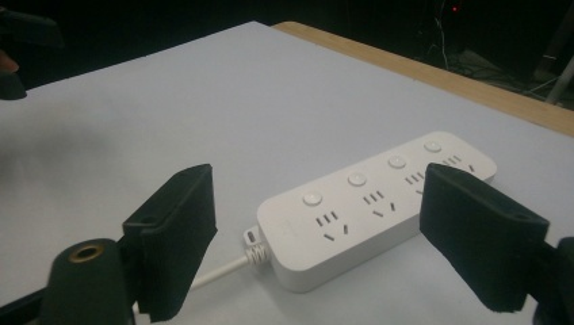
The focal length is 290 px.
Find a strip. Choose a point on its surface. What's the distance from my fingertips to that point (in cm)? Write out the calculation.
Where the fingertips would meet: at (309, 185), depth ≈ 11.2 cm
Strip: at (378, 203), depth ≈ 21.7 cm
Forward = object depth - fingertip depth = 21.7 - 11.2 = 10.5 cm
Right of the fingertips ≈ 5.9 cm
Down from the fingertips ≈ 2.2 cm
Distance = sqrt(forward^2 + right^2 + down^2) = sqrt(10.5^2 + 5.9^2 + 2.2^2) = 12.2 cm
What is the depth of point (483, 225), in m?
0.074
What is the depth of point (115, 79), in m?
0.468
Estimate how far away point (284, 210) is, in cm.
21.8
